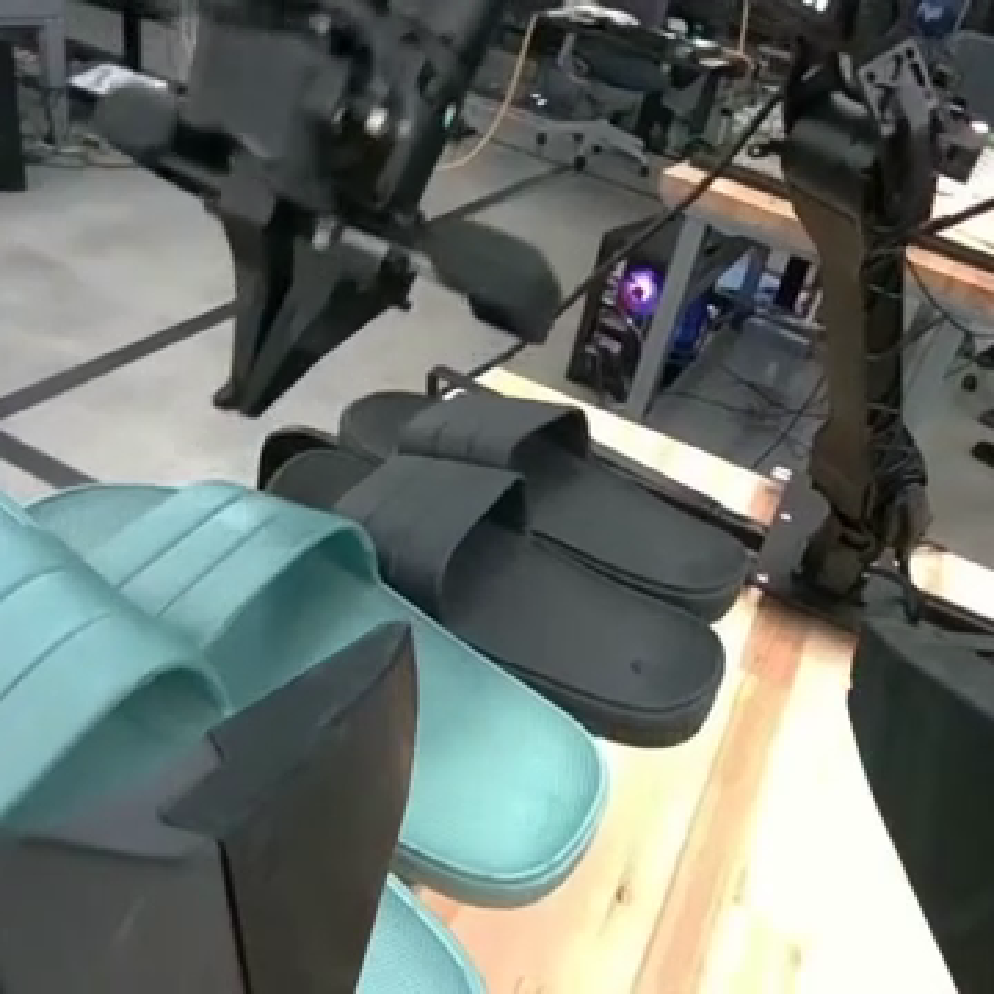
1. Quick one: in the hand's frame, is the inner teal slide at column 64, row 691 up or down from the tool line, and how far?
Down: 2.8 inches
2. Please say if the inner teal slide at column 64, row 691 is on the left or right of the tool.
Left
